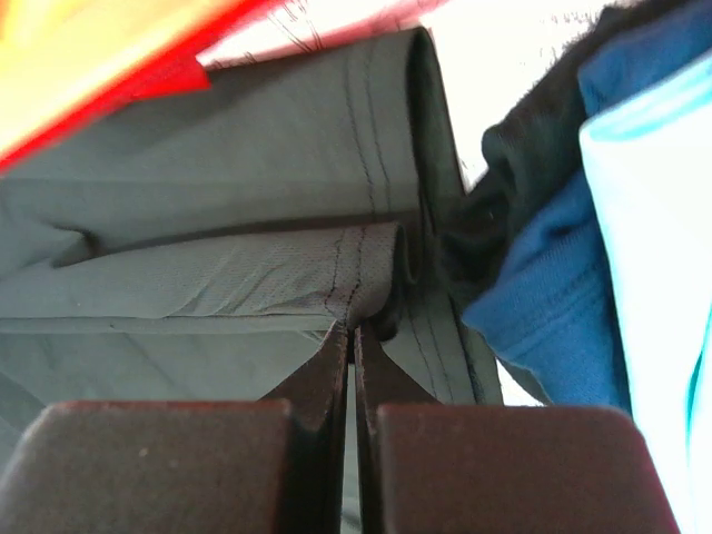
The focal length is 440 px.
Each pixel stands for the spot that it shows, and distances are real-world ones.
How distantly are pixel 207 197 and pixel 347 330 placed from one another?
89mm

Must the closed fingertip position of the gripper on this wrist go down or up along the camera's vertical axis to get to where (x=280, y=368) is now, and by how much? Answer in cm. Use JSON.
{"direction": "down", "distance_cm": 2.6}

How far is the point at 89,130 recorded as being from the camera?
186mm

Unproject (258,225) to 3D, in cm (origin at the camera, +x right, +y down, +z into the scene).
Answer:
(-3.9, -1.9, 17.6)

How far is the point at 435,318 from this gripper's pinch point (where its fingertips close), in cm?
3.3

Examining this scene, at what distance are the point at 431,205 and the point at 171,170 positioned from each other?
0.108 m

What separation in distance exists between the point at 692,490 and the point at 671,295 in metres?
0.064

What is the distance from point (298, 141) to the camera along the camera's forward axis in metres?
0.152

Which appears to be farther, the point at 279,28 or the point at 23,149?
the point at 279,28

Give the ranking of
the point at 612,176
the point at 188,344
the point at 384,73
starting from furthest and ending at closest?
1. the point at 188,344
2. the point at 384,73
3. the point at 612,176

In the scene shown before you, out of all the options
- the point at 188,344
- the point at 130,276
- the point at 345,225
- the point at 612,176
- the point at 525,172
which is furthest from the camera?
the point at 188,344

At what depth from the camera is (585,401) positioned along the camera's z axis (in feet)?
0.350

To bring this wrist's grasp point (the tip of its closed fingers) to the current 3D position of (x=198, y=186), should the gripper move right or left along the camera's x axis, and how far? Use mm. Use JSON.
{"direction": "left", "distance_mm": 63}

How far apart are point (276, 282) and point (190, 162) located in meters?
0.061

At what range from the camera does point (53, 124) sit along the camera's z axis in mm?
92

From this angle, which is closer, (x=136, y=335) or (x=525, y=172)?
(x=525, y=172)

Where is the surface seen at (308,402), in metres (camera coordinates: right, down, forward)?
(-0.009, 0.024, 0.080)

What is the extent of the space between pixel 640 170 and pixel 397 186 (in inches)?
3.15

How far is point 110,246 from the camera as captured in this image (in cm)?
21.6

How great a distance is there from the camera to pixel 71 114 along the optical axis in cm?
9.0

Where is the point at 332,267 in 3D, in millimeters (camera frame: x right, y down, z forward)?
(-8, -2, 150)

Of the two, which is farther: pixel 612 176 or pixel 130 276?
pixel 130 276

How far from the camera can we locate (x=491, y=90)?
4.99 inches

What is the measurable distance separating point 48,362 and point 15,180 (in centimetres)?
12.9

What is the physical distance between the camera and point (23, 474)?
0.103 feet

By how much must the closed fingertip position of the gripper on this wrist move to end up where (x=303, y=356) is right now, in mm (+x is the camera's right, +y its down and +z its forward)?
(-22, 19, 46)

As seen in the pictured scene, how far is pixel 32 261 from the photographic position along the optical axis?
23.9 centimetres
